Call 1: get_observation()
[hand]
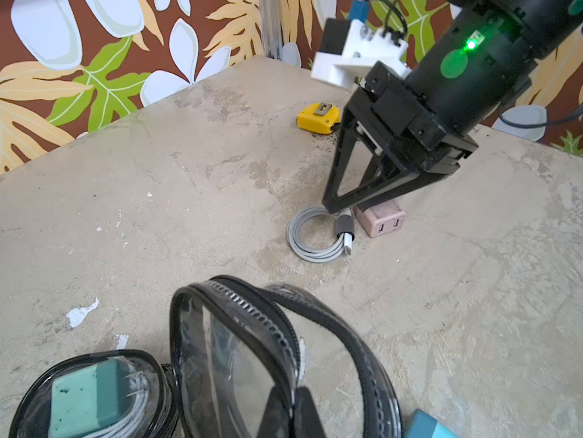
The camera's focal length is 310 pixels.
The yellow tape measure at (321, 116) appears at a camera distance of 18.8 in.
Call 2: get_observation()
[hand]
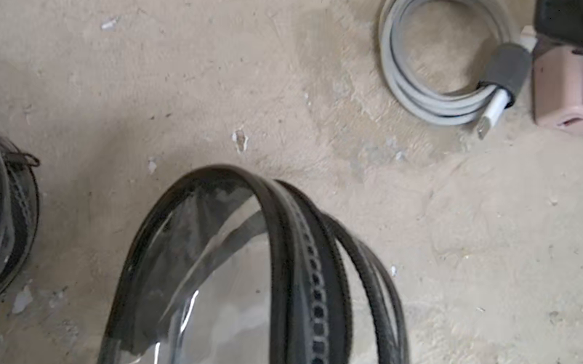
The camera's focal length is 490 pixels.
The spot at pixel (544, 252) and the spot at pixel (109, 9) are 8.7 in apart.
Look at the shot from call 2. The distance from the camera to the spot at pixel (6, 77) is 7.5 in.
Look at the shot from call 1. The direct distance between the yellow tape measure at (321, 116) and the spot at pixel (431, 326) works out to 12.6 in.
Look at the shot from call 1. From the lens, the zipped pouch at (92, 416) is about 8.3 in away.
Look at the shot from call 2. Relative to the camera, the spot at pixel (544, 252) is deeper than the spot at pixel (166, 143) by 1.3 in.
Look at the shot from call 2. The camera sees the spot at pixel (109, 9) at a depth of 8.1 in.
